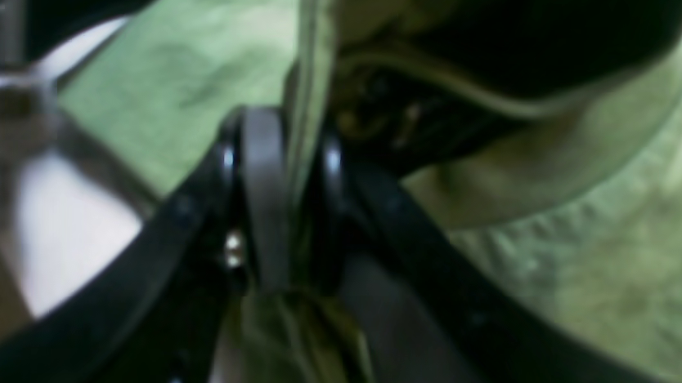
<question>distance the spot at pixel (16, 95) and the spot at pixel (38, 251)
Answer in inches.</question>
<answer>About 2.6in apart.</answer>
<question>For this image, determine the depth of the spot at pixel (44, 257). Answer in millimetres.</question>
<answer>The spot at pixel (44, 257) sits about 175mm away.</answer>
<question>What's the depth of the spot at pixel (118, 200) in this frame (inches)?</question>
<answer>6.9in or so.</answer>
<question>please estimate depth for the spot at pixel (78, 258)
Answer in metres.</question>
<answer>The camera is 0.175m from the spot at pixel (78, 258).</answer>
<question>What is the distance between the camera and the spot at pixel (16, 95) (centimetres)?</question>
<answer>17.2cm or so.</answer>
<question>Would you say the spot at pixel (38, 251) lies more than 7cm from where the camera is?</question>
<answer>yes</answer>
